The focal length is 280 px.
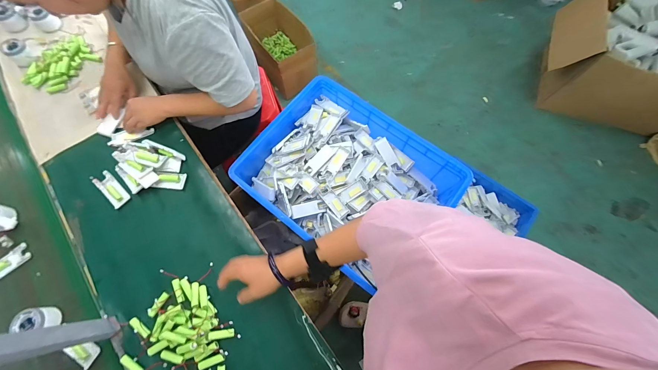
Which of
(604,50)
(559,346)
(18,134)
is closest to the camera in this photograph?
(559,346)

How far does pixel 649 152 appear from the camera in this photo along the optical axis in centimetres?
141.1

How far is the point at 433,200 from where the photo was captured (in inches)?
33.69

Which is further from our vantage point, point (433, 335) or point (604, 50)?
point (604, 50)

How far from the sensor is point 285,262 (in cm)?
47.1

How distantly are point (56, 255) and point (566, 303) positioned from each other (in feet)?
3.116

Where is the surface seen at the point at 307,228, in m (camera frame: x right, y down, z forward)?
(-0.065, 0.132, 0.841)

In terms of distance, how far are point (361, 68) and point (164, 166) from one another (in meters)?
1.795

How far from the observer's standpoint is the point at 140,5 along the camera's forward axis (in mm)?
554

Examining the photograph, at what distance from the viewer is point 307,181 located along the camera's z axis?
2.671 ft

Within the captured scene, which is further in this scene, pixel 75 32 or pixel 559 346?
pixel 75 32

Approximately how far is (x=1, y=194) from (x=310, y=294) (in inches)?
35.43

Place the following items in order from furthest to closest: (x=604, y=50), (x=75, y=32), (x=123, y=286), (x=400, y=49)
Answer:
(x=400, y=49) > (x=604, y=50) > (x=75, y=32) > (x=123, y=286)

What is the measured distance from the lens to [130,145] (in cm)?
68.3

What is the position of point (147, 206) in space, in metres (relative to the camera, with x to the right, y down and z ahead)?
(-0.442, 0.052, 0.677)

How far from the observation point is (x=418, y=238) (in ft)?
0.805

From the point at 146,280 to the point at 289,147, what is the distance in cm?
48.3

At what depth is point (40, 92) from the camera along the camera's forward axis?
2.653 ft

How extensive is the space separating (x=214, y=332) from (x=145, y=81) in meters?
0.717

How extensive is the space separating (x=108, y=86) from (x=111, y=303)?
535 mm

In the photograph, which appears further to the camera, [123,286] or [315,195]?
[315,195]

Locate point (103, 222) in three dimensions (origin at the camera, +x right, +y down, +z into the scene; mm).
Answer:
(-543, 90, 668)

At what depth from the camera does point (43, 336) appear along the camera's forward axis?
44.4 centimetres
